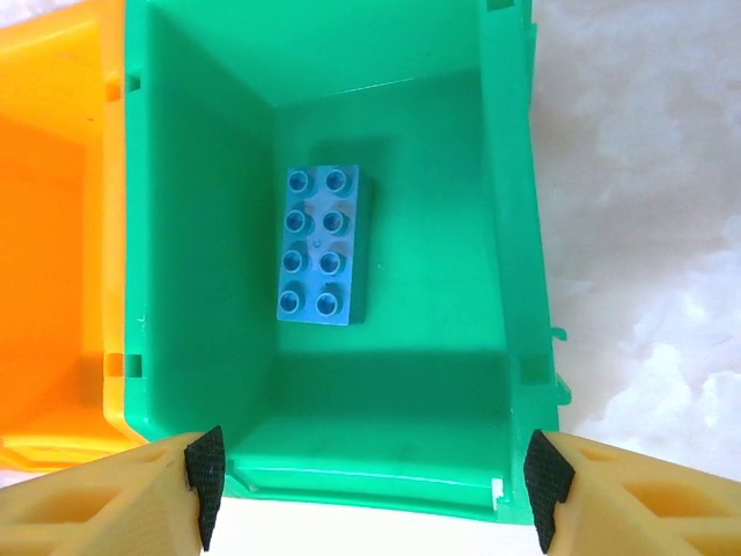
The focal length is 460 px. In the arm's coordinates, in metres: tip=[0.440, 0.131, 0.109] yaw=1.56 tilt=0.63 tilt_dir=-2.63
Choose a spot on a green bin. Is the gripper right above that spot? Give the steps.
Green bin: at (410, 408)
Going straight down, the gripper lands at: (451, 391)
Error right in the image ≈ -0.017 m
Error up in the image ≈ -0.008 m
Image right, in the arm's axes = (cos(yaw), sin(yaw)) = (cos(1.56), sin(1.56)) = (0.011, 1.000)
Image up, in the arm's axes = (-sin(yaw), cos(yaw)) = (-1.000, 0.011)
Move = error right × image right + error up × image up = -0.017 × (0.011, 1.000) + (-0.008) × (-1.000, 0.011) = (0.008, -0.017) m
New position = tip + move = (0.440, 0.131) + (0.008, -0.017) = (0.448, 0.114) m
Length of the move = √(0.008² + (-0.017)²) = 0.019 m
Lined up (within 0.02 m)? 0.019 < 0.02, so yes
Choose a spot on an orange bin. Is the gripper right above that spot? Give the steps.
Orange bin: at (63, 197)
Going straight down, the gripper lands at: (451, 391)
Error right in the image ≈ -0.199 m
Error up in the image ≈ 0.093 m
Image right, in the arm's axes = (cos(yaw), sin(yaw)) = (cos(1.56), sin(1.56)) = (0.011, 1.000)
Image up, in the arm's axes = (-sin(yaw), cos(yaw)) = (-1.000, 0.011)
Move = error right × image right + error up × image up = -0.199 × (0.011, 1.000) + 0.093 × (-1.000, 0.011) = (-0.095, -0.198) m
New position = tip + move = (0.440, 0.131) + (-0.095, -0.198) = (0.345, -0.067) m
Length of the move = √((-0.095)² + (-0.198)²) = 0.220 m
Lined up (within 0.02 m)? 0.220 ≥ 0.02, so no
